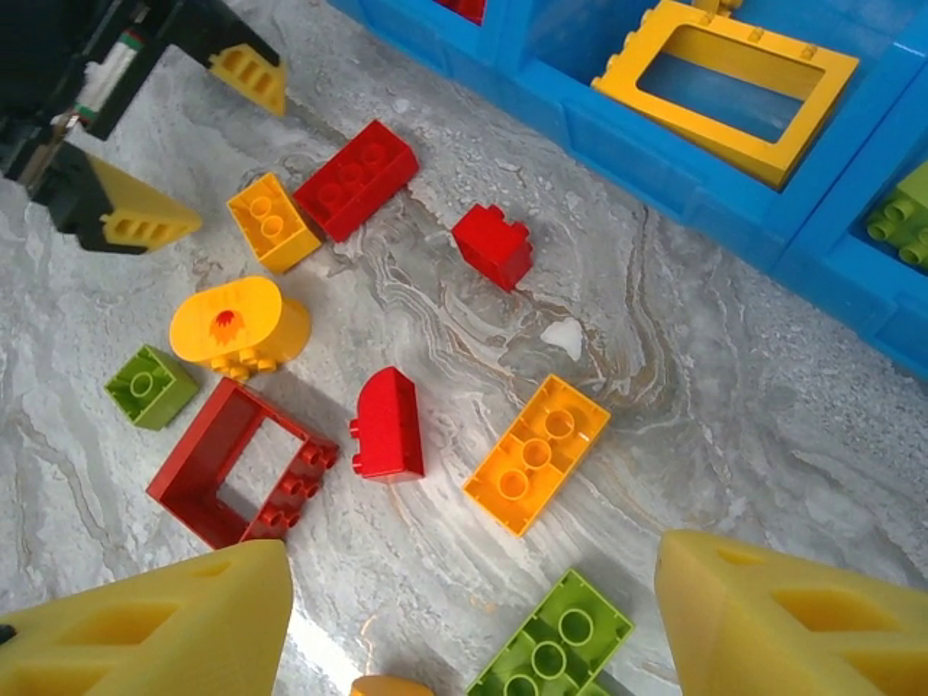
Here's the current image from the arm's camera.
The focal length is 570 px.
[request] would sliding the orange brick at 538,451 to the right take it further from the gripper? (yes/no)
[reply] yes
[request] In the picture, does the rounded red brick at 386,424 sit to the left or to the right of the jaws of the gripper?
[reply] left
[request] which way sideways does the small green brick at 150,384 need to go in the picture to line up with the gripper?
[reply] right
